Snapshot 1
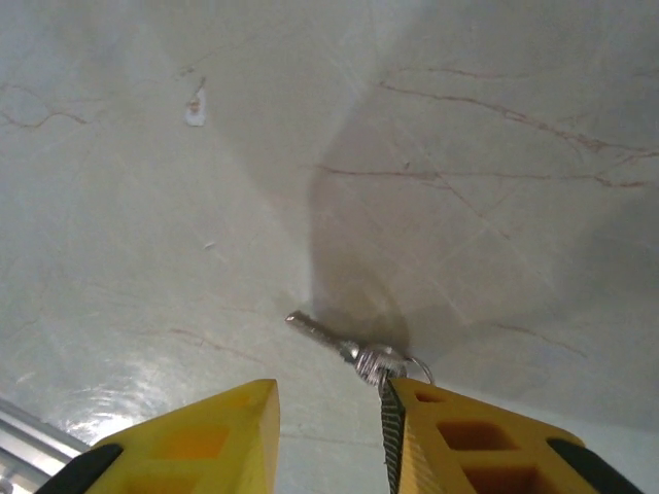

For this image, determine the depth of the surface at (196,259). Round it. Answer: about 0.11 meters
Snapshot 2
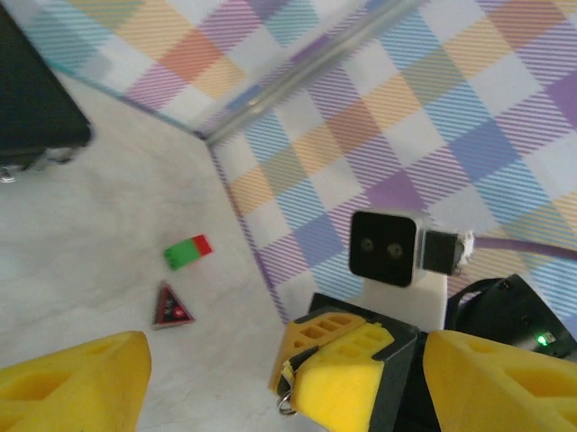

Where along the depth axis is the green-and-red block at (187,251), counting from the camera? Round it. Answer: about 0.49 meters
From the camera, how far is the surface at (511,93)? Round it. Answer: about 0.63 meters
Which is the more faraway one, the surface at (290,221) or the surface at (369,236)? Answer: the surface at (290,221)
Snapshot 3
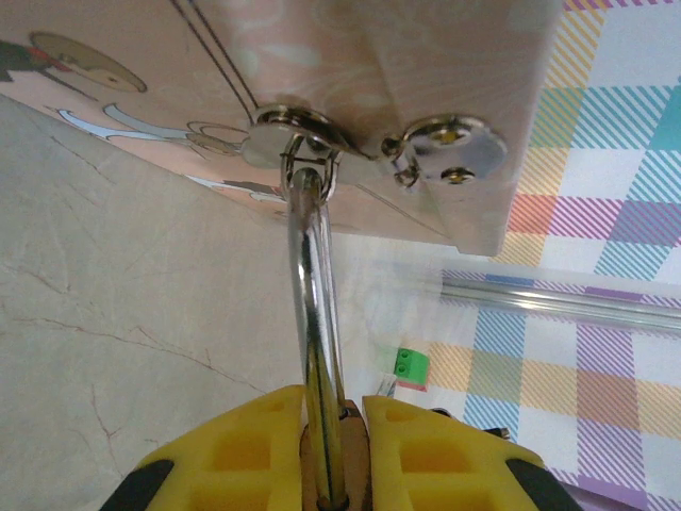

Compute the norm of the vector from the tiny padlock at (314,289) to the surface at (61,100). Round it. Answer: about 0.06 meters
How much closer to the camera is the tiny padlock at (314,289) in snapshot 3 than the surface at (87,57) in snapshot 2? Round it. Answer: 0.46 meters
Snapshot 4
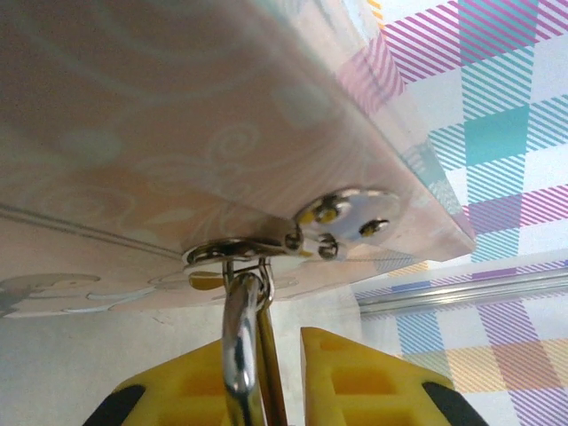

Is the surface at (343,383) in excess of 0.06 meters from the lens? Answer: yes
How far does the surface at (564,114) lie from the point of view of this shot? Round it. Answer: about 0.50 meters
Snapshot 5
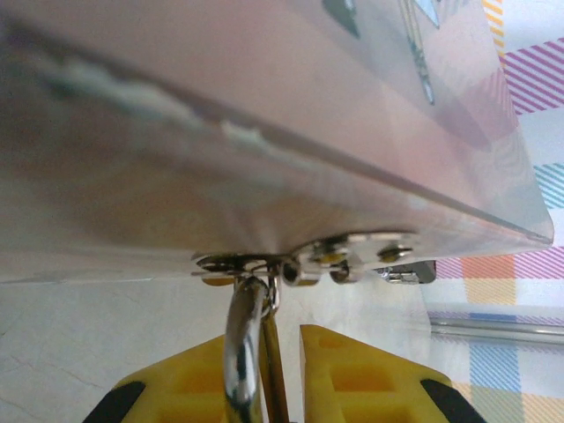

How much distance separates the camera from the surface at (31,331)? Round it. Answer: about 0.12 meters
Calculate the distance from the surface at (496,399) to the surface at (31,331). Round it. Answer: about 0.85 meters
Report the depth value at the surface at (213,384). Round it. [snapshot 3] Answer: about 0.14 meters
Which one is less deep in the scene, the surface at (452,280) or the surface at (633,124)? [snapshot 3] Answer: the surface at (633,124)
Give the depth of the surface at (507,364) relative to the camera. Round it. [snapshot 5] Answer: about 0.73 meters
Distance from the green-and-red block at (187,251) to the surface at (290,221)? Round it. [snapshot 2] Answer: about 0.32 meters
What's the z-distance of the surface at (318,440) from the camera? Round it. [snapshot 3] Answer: about 0.07 meters
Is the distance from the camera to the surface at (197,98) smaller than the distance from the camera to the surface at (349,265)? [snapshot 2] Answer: no
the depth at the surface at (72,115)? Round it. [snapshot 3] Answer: about 0.08 meters
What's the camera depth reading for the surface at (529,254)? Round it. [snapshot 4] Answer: about 0.71 meters
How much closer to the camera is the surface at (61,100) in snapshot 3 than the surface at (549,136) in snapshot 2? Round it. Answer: 0.54 meters
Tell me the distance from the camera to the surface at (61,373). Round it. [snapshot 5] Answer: about 0.12 meters
